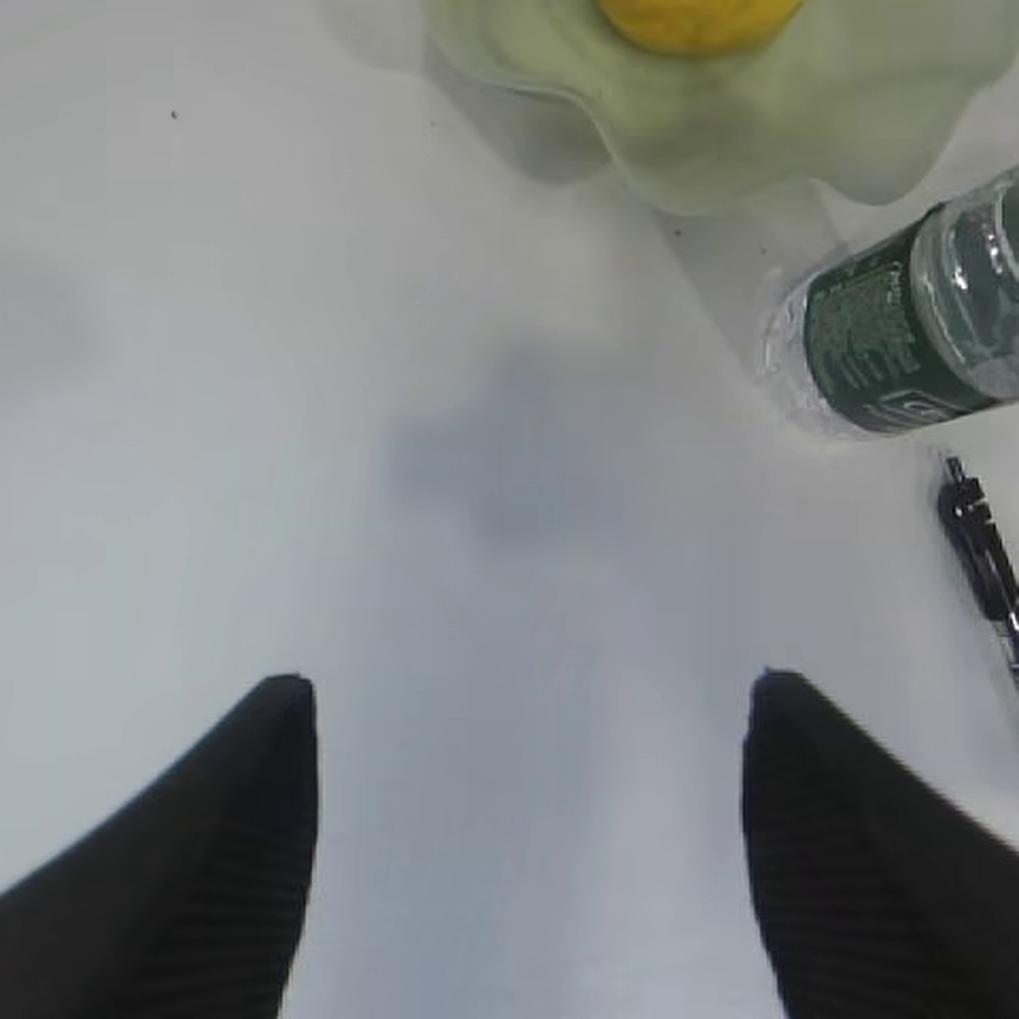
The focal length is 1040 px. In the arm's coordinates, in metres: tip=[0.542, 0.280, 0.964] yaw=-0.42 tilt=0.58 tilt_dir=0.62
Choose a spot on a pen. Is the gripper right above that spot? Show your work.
Pen: pixel (964, 510)
Going straight down, the gripper lands at: (313, 661)
Offset right in the picture: about 0.221 m
Offset up in the picture: about 0.052 m
Picture right, in the arm's axes = (cos(yaw), sin(yaw)) = (cos(-0.42), sin(-0.42)) = (0.913, -0.408)
Picture up, in the arm's axes = (-sin(yaw), cos(yaw)) = (0.408, 0.913)
Move = offset right * picture right + offset up * picture up = 0.221 * (0.913, -0.408) + 0.052 * (0.408, 0.913) = (0.223, -0.043) m
Goal = tip + move = (0.542, 0.280) + (0.223, -0.043) = (0.765, 0.237) m
Length of the move = sqrt(0.223^2 + (-0.043)^2) = 0.227 m
Lined up (within 0.02 m)? 0.227 >= 0.02, so no
